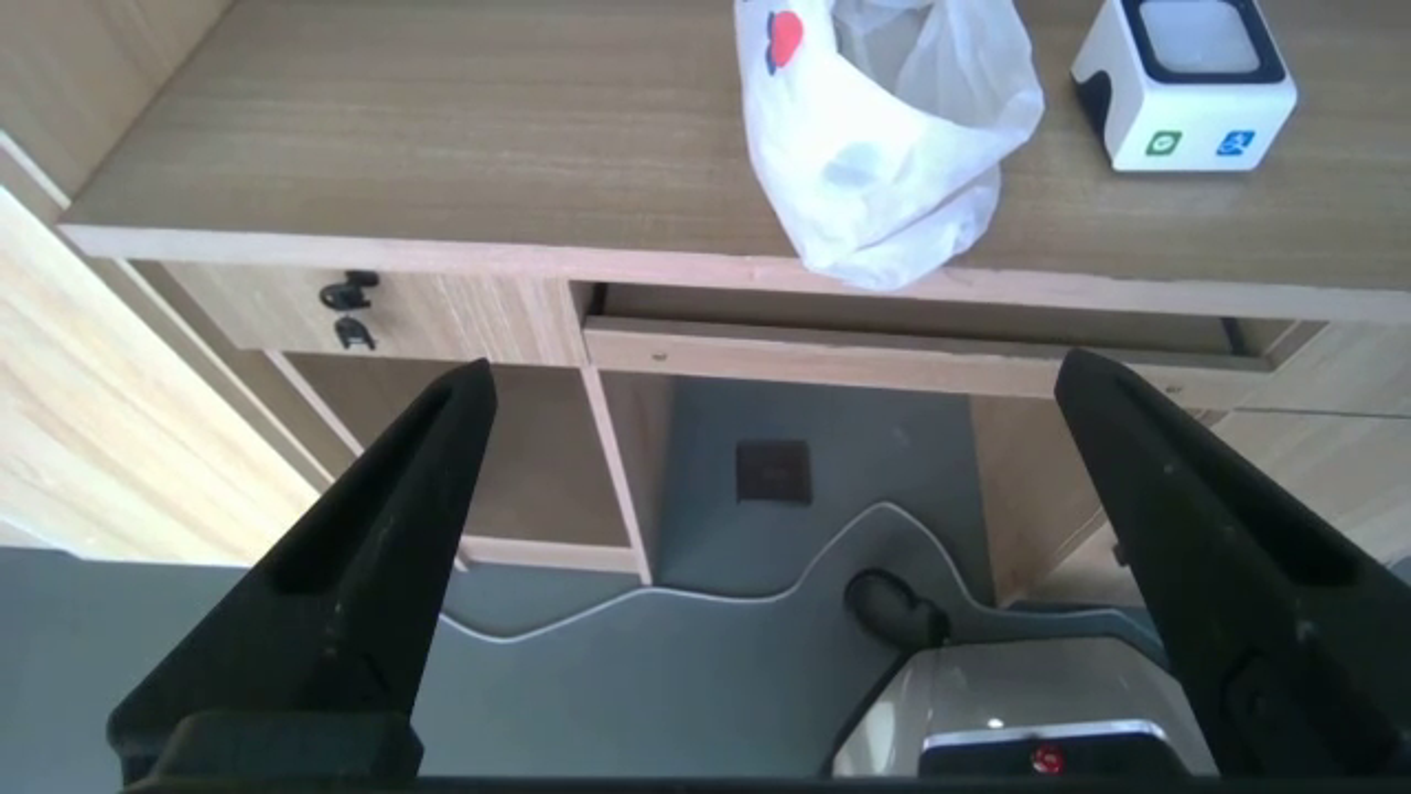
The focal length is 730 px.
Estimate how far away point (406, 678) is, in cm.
9.6
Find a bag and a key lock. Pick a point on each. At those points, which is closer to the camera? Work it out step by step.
Bag: at (885, 201), depth ≈ 38.1 cm
Key lock: at (340, 296), depth ≈ 49.5 cm
Depths: 38.1 < 49.5
Answer: bag
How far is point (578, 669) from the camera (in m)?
1.01
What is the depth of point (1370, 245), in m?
0.45
